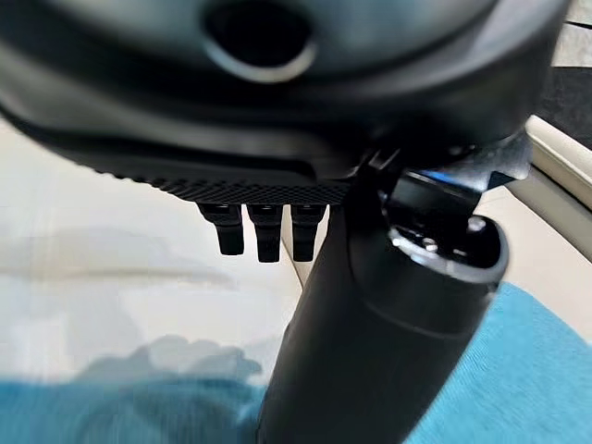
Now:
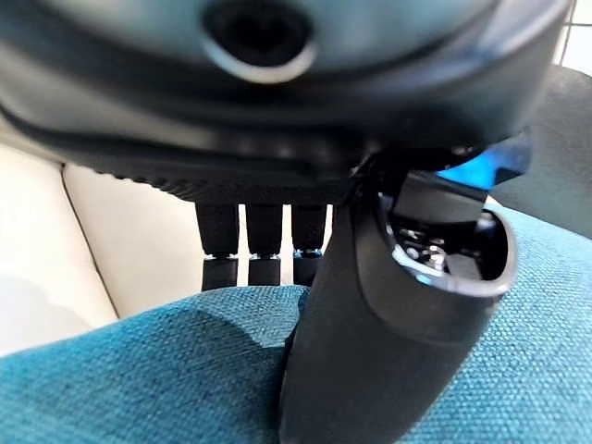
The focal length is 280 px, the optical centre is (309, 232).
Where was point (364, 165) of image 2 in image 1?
on the gripper
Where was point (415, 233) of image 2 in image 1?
moved
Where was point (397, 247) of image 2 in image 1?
moved
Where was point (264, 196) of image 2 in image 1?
on the gripper
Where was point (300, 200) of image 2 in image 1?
on the gripper
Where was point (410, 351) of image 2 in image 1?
on the gripper
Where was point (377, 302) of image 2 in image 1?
moved
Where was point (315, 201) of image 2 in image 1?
on the gripper
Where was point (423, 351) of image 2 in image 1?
on the gripper
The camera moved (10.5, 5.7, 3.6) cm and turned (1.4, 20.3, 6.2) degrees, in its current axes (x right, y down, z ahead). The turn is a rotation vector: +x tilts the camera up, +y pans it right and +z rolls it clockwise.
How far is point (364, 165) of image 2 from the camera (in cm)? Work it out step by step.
In image 1: it moves with the camera, so can't triangulate
Depth by eye ≈ 6.4 cm
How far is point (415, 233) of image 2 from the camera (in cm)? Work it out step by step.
In image 1: it moved, so can't triangulate
Depth by eye ≈ 7.2 cm
